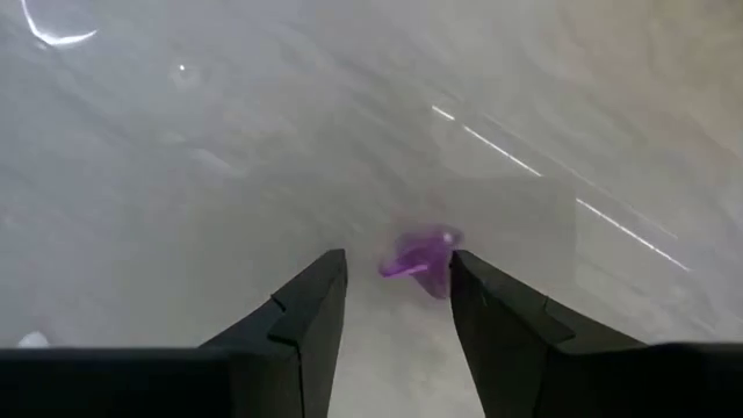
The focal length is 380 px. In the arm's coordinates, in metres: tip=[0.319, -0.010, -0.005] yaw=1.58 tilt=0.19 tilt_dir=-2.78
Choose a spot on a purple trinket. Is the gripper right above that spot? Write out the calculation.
Purple trinket: at (419, 258)
Spot straight below the gripper: (406, 269)
Error right in the image ≈ 0.004 m
Error up in the image ≈ 0.004 m
Image right, in the arm's axes = (cos(yaw), sin(yaw)) = (cos(1.58), sin(1.58)) = (-0.009, 1.000)
Image up, in the arm's axes = (-sin(yaw), cos(yaw)) = (-1.000, -0.009)
Move = error right × image right + error up × image up = 0.004 × (-0.009, 1.000) + 0.004 × (-1.000, -0.009) = (-0.004, 0.004) m
New position = tip + move = (0.319, -0.010) + (-0.004, 0.004) = (0.315, -0.006) m
Length of the move = √((-0.004)² + 0.004²) = 0.006 m
Lined up (within 0.02 m)? 0.006 < 0.02, so yes
